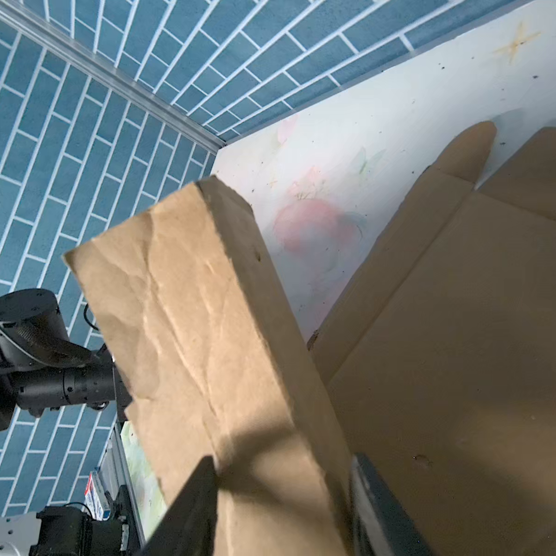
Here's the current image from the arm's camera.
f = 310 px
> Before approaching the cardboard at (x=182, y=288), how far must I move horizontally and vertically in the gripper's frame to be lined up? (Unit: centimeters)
2.5 left / 4.9 up
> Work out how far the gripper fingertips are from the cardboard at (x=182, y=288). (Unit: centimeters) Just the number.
5.7
